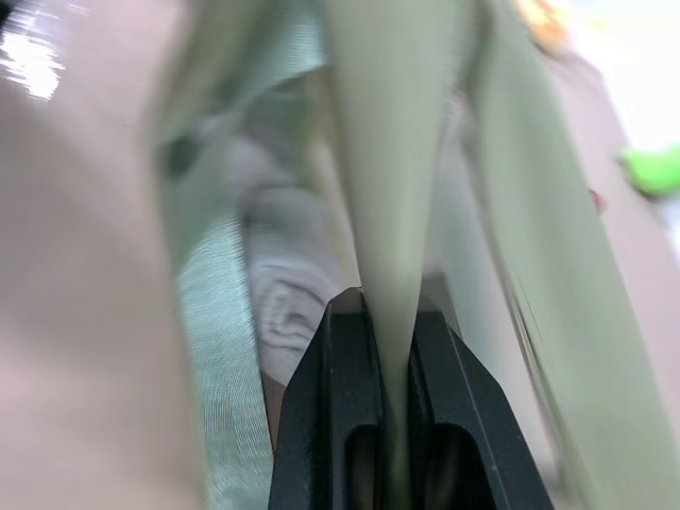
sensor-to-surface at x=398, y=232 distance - 7.4 centimeters
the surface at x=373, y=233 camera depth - 7.4 centimeters
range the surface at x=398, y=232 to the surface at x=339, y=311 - 1.7 centimeters
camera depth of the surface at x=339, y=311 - 7.2 centimeters
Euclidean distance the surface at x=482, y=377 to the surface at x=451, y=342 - 0.7 centimeters
